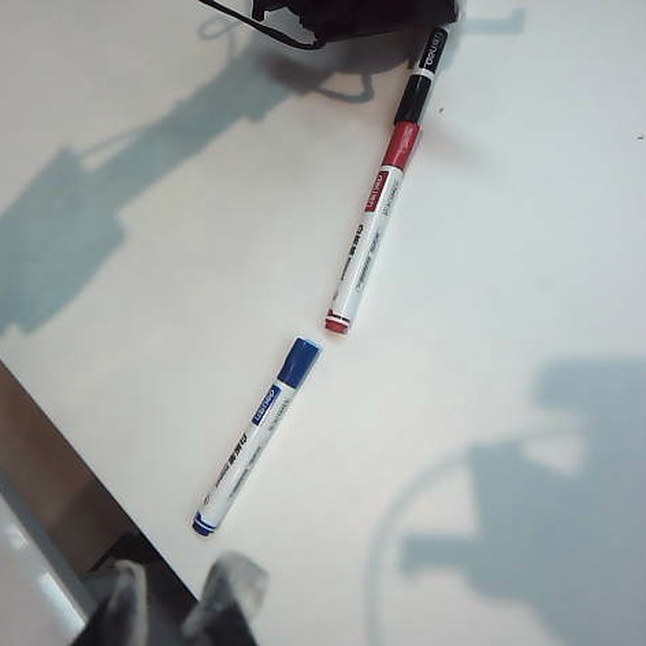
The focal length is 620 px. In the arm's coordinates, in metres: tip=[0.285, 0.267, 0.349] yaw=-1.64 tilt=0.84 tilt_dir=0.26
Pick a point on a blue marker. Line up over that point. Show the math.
Blue marker: pixel (304, 352)
Going straight down, the gripper lands at: (397, 502)
Offset right in the picture ≈ -0.054 m
Offset up in the picture ≈ 0.093 m
Picture right, in the arm's axes = (cos(yaw), sin(yaw)) = (cos(-1.64), sin(-1.64)) = (-0.069, -0.998)
Picture up, in the arm's axes = (-sin(yaw), cos(yaw)) = (0.998, -0.069)
Move = offset right × picture right + offset up × picture up = -0.054 × (-0.069, -0.998) + 0.093 × (0.998, -0.069) = (0.097, 0.047) m
New position = tip + move = (0.285, 0.267) + (0.097, 0.047) = (0.382, 0.314) m
Distance to move = √(0.097² + 0.047²) = 0.108 m
Lined up before moving (within 0.02 m)? 0.108 ≥ 0.02, so no
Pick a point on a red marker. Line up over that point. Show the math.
Red marker: pixel (386, 184)
Going straight down, the gripper lands at: (397, 502)
Offset right in the picture ≈ 0.002 m
Offset up in the picture ≈ 0.201 m
Picture right, in the arm's axes = (cos(yaw), sin(yaw)) = (cos(-1.64), sin(-1.64)) = (-0.069, -0.998)
Picture up, in the arm's axes = (-sin(yaw), cos(yaw)) = (0.998, -0.069)
Move = offset right × picture right + offset up × picture up = 0.002 × (-0.069, -0.998) + 0.201 × (0.998, -0.069) = (0.200, -0.016) m
New position = tip + move = (0.285, 0.267) + (0.200, -0.016) = (0.485, 0.251) m
Distance to move = √(0.200² + (-0.016)²) = 0.201 m
Lined up before moving (within 0.02 m)? 0.201 ≥ 0.02, so no
